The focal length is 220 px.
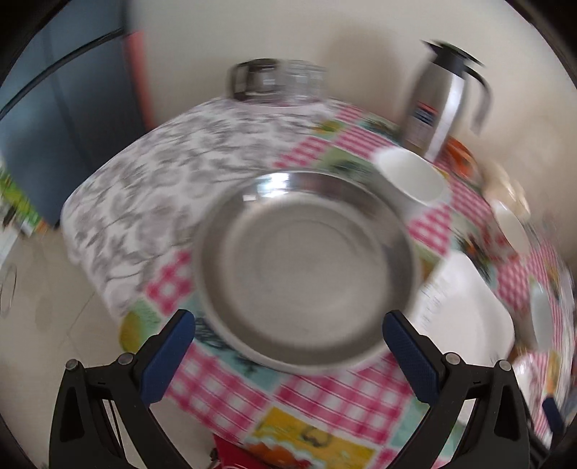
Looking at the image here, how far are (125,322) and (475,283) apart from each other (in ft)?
1.344

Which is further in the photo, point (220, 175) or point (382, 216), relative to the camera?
point (220, 175)

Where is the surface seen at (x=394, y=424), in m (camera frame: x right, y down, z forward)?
(0.099, 0.164, 0.138)

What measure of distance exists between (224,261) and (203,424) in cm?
16.2

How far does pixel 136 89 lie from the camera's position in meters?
0.784

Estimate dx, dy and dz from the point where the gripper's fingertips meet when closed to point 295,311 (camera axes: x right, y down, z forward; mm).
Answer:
(7, 24, 71)

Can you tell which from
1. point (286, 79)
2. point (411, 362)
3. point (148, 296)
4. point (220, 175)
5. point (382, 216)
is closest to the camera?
point (411, 362)

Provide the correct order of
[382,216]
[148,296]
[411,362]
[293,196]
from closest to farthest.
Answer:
[411,362] < [148,296] < [382,216] < [293,196]

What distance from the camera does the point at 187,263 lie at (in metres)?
0.217

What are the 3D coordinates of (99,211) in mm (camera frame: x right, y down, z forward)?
(-299, -58, 254)

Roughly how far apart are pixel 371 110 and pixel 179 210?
567 mm

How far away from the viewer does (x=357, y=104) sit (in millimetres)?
516

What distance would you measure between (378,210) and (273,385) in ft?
0.731

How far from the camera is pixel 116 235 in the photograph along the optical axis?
232 millimetres

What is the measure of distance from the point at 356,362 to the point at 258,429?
0.328 feet

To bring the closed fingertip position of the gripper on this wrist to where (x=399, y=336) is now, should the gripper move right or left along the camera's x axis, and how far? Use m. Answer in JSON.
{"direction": "right", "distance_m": 0.050}

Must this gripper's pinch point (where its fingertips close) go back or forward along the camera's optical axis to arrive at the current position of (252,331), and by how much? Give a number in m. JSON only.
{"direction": "forward", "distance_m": 0.054}

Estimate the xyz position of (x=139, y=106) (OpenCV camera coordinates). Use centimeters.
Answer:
(-87.3, -83.6, 88.1)

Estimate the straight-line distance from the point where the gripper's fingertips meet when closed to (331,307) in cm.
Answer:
9.0

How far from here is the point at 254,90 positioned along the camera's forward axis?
0.435m

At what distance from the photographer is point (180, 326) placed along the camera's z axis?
0.088 meters

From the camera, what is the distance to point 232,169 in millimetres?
314

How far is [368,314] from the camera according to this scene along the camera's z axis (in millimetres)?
205

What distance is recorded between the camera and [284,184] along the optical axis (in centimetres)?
26.4

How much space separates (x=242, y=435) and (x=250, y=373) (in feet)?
0.193

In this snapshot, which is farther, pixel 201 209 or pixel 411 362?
pixel 201 209

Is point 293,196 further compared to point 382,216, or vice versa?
point 293,196
